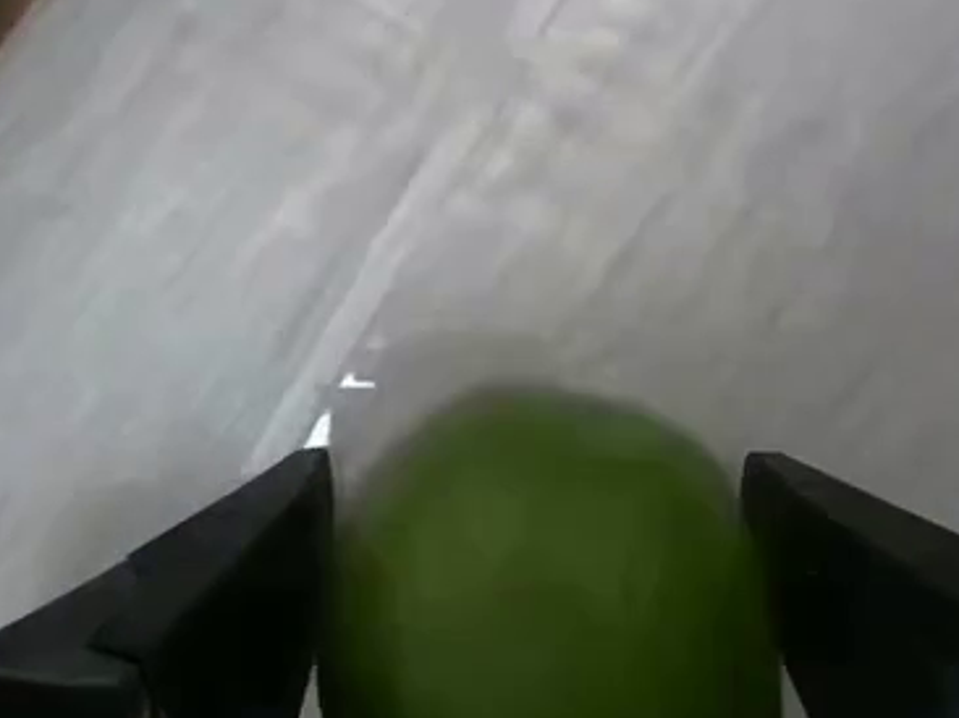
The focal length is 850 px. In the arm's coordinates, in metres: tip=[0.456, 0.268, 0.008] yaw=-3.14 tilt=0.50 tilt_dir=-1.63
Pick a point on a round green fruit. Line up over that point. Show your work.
Round green fruit: at (554, 590)
Where the gripper would land: (537, 496)
Gap right in the picture ≈ -0.001 m
Gap up in the picture ≈ -0.008 m
Picture right, in the arm's axes = (cos(yaw), sin(yaw)) = (cos(-3.14), sin(-3.14)) = (-1.000, -0.002)
Picture up, in the arm's axes = (-sin(yaw), cos(yaw)) = (0.002, -1.000)
Move = gap right × picture right + gap up × picture up = -0.001 × (-1.000, -0.002) + (-0.008) × (0.002, -1.000) = (0.001, 0.008) m
Target = tip + move = (0.456, 0.268) + (0.001, 0.008) = (0.457, 0.276) m
Distance to move = √(0.001² + 0.008²) = 0.008 m
Lined up before the move (within 0.02 m)? 0.008 < 0.02, so yes
